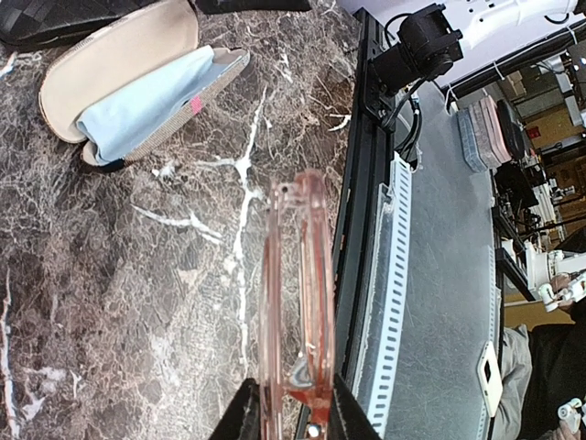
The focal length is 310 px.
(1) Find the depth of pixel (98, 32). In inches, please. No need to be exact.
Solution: About 6in from the camera.
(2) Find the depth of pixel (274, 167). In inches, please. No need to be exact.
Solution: About 11in from the camera.
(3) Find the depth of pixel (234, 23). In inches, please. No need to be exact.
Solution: About 12in from the camera.
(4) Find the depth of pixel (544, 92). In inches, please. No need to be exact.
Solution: About 153in from the camera.
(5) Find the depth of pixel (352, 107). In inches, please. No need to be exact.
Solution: About 15in from the camera.
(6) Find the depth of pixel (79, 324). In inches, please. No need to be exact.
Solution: About 6in from the camera.
